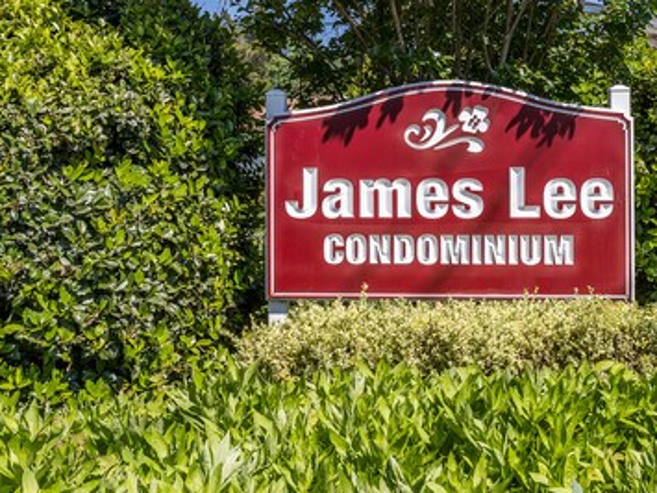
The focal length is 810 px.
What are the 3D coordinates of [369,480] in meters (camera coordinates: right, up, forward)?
(0.10, -0.56, 1.95)

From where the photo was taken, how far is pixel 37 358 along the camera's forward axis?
15.7 feet

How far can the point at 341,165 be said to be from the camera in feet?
17.4

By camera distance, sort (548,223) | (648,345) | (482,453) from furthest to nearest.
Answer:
1. (548,223)
2. (648,345)
3. (482,453)

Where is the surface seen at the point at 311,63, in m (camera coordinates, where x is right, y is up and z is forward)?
(-0.13, 1.52, 6.71)

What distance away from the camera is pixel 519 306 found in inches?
188

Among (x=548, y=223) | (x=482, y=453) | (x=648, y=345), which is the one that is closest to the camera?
(x=482, y=453)

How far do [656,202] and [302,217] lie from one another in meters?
2.42

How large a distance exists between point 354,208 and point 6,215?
2.04 meters

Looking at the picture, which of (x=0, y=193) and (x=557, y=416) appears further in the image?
(x=0, y=193)

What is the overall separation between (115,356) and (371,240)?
5.58ft

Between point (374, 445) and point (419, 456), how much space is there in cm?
14

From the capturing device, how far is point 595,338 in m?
4.27

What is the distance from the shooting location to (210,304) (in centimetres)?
508

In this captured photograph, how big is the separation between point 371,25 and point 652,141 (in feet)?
8.08

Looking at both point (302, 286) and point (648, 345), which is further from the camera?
point (302, 286)

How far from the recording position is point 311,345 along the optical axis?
4.44 meters

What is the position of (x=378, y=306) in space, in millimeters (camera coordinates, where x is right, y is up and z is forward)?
(314, -370, 4997)

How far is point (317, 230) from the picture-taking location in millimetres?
5292

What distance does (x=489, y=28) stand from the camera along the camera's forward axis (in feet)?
20.9

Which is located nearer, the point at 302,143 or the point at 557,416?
the point at 557,416

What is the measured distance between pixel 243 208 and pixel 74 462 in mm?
3240

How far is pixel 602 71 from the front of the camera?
590cm
